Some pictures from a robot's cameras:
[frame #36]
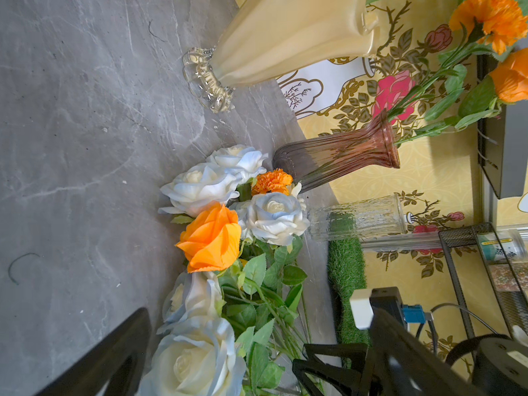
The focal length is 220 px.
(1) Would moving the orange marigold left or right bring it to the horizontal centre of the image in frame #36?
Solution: Left
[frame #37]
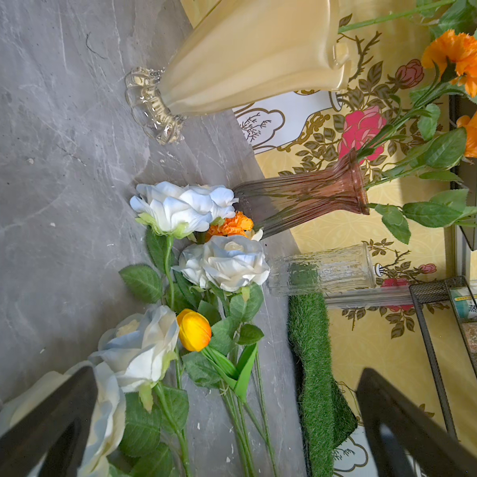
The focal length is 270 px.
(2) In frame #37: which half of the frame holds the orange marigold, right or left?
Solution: Right
